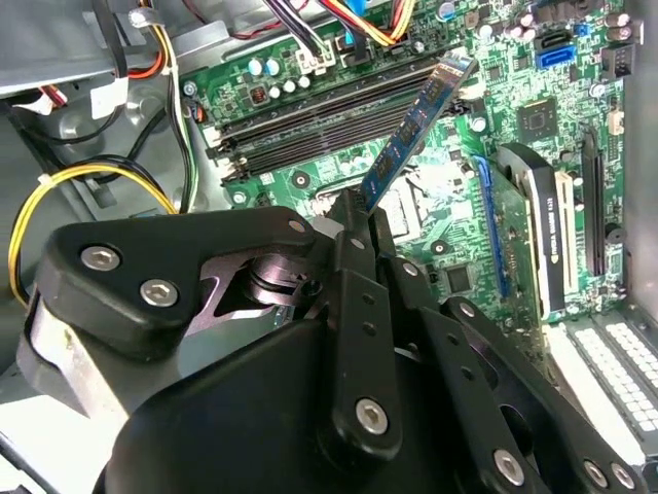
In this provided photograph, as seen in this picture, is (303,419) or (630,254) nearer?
(303,419)

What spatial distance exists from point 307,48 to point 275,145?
6.8cm

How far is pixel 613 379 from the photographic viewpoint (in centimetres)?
25.5

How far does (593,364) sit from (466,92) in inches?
7.81

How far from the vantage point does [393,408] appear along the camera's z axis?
0.07m

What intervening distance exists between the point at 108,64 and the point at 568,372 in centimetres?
31.8

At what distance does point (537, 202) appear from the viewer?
0.19 m

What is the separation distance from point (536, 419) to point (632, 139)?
0.729ft

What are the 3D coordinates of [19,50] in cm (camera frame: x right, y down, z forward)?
(-10.0, -6.3, 13.1)

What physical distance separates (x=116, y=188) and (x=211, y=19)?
0.13 meters

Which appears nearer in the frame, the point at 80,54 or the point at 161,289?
the point at 161,289

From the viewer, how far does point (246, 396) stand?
6.7 cm

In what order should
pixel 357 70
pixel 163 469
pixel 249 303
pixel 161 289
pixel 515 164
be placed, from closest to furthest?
1. pixel 163 469
2. pixel 161 289
3. pixel 249 303
4. pixel 515 164
5. pixel 357 70

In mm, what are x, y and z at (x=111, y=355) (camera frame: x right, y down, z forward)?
(-38, 20, 71)

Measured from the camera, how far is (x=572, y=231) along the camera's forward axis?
0.26 m

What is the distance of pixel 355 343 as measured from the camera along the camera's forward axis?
7.9 cm

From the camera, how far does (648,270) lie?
10.41 inches

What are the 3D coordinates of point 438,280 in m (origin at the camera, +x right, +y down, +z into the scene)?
(0.080, 0.027, 0.296)

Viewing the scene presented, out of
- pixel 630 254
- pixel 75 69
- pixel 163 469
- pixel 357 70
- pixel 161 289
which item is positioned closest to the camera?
pixel 163 469

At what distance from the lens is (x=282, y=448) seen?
62 mm

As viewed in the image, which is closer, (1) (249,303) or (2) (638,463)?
(1) (249,303)

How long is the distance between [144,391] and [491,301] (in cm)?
28.1

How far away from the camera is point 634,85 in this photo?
22.2 centimetres
